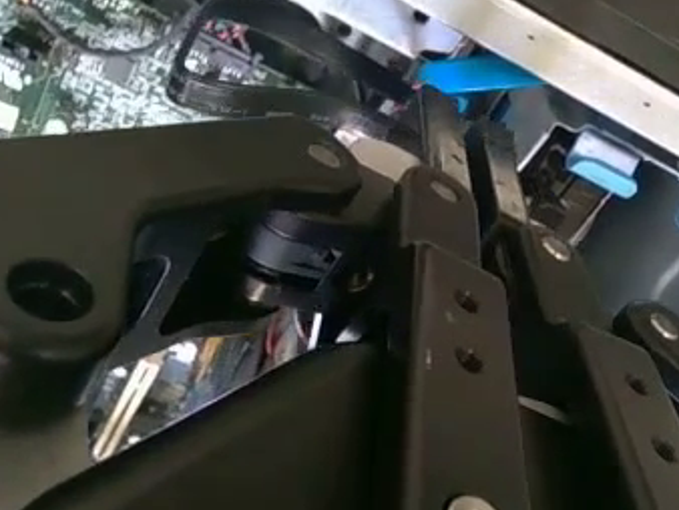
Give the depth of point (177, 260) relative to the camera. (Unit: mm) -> Close to 97 mm.
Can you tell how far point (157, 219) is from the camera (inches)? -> That's 3.5 in.
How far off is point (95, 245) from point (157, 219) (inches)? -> Around 0.4 in.
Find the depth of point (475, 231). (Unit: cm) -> Its depth is about 11.2 cm.
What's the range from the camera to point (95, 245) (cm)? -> Somewhere near 7.9 cm.
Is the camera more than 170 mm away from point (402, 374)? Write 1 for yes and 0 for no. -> 0
